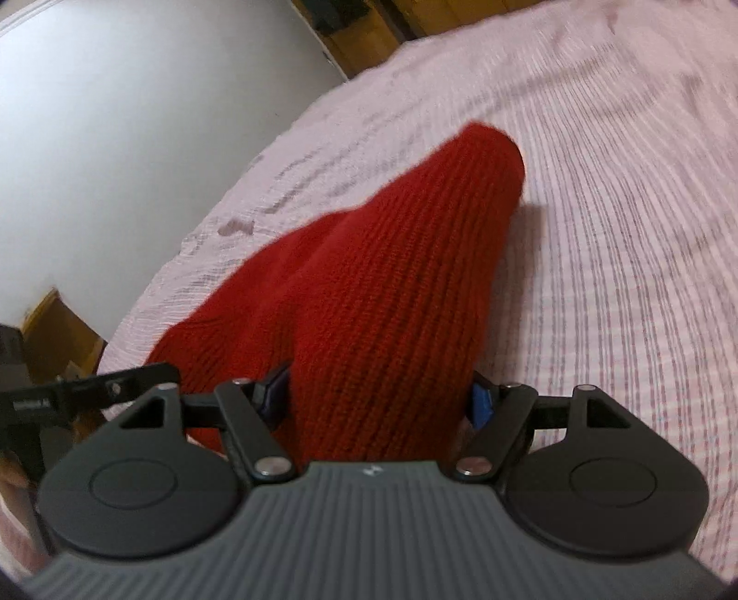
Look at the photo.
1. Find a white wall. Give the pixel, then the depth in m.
x=115, y=138, 1.55 metres
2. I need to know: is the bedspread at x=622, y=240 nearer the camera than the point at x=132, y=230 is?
yes
